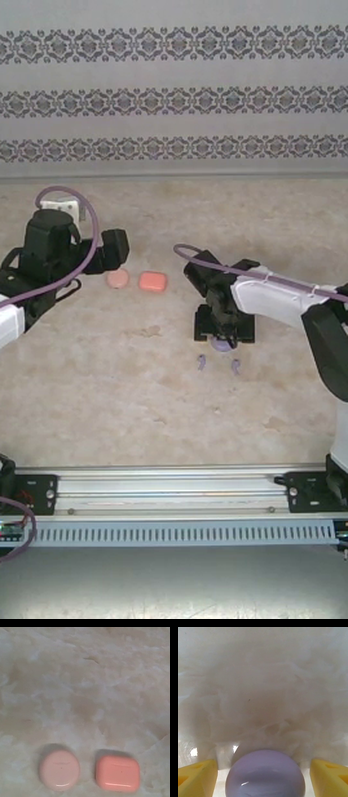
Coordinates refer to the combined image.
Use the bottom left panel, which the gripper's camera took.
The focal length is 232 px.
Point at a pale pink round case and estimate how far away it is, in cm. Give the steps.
Location: (59, 768)
Opposite edges: (45, 784), (74, 756)
Size in pixels = √((74 − 45)² + (784 − 756)²) = 40 px
True size ≈ 4.7 cm
Distance from the camera = focal length × true size / size in pixels = 232 × 4.7 / 40 = 27.3 cm
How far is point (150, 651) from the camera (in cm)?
46.0
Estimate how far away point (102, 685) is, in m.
0.381
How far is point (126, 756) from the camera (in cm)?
33.3
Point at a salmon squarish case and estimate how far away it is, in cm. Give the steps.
Location: (117, 773)
Opposite edges: (95, 771), (139, 775)
Size in pixels = √((139 − 95)² + (775 − 771)²) = 44 px
True size ≈ 5.9 cm
Distance from the camera = focal length × true size / size in pixels = 232 × 5.9 / 44 = 31.1 cm
